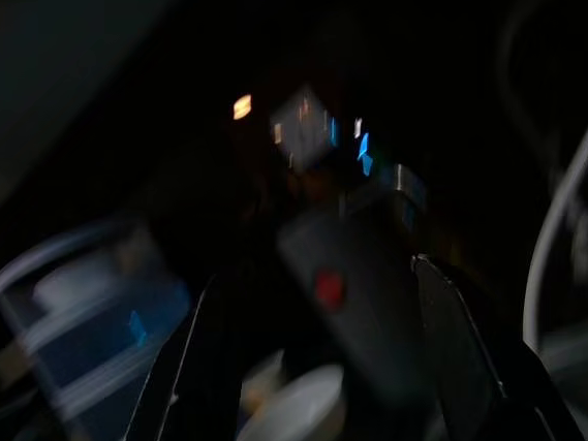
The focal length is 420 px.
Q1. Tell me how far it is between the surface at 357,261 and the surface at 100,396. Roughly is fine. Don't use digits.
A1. forty centimetres

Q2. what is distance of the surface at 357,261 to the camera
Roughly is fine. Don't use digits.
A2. forty-seven centimetres

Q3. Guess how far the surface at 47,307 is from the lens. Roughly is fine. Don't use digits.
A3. sixty-one centimetres

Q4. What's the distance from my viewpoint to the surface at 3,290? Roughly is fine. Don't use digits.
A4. sixty-two centimetres

